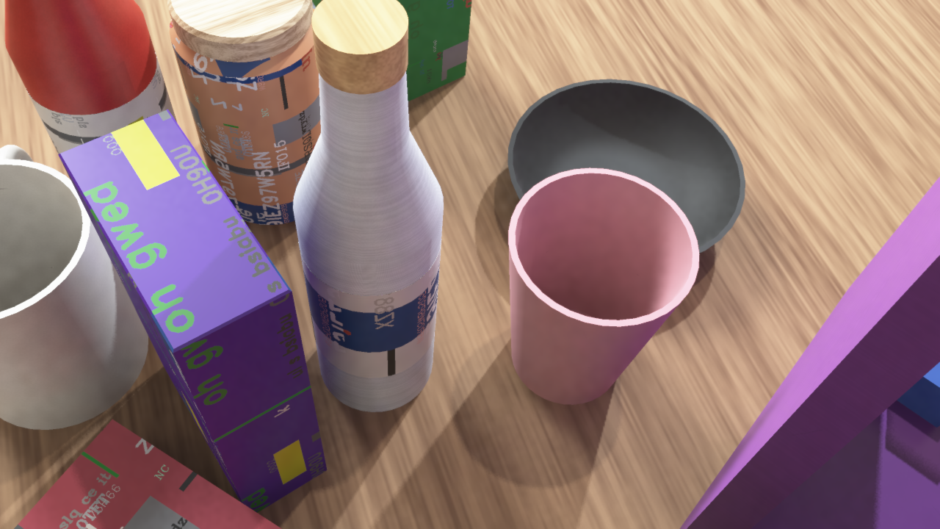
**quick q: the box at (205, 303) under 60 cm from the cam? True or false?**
True.

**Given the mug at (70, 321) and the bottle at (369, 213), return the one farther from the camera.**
The mug.

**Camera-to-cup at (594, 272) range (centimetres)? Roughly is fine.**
46 cm.

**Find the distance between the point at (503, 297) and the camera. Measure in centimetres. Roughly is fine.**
49 cm.

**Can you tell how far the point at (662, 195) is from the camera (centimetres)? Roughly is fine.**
40 cm.

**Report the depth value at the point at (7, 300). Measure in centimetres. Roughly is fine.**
46 cm.

